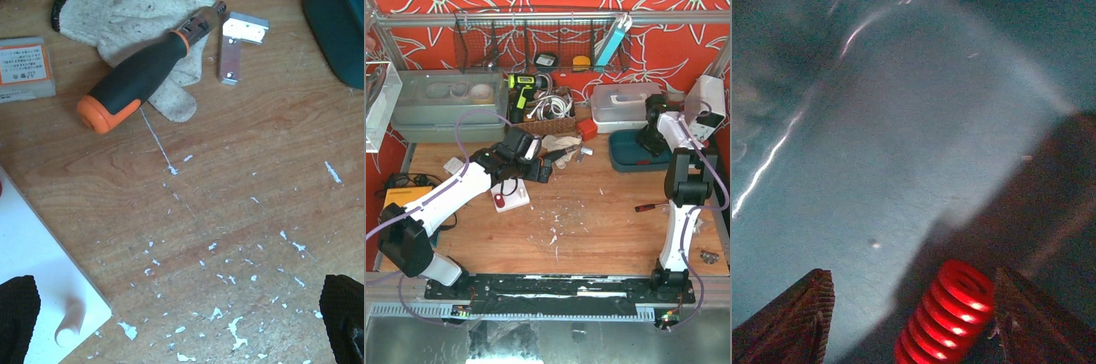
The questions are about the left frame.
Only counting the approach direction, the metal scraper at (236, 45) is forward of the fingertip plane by 0.267m.
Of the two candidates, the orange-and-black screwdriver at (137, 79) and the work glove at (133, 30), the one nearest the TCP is the orange-and-black screwdriver.
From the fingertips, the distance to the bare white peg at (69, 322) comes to 0.115m.
